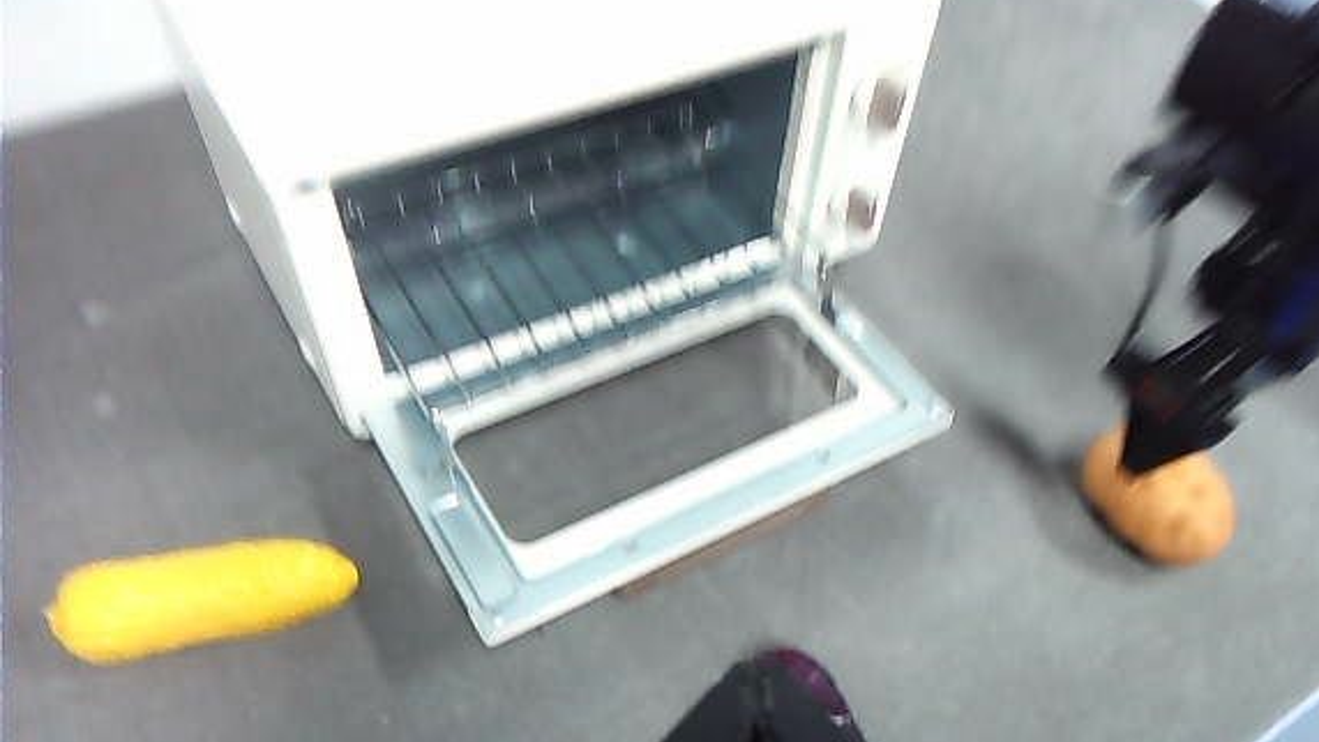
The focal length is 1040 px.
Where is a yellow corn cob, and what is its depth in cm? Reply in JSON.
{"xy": [125, 609], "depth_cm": 49.0}
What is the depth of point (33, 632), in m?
0.520
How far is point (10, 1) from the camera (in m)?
0.656
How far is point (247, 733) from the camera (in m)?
0.503
